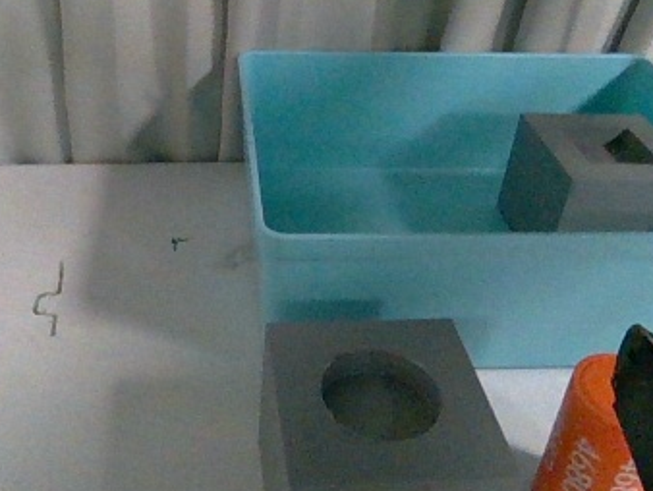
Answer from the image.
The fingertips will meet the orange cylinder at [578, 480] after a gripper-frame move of 14.9 centimetres to the right, 21.3 centimetres down and 14.3 centimetres forward.
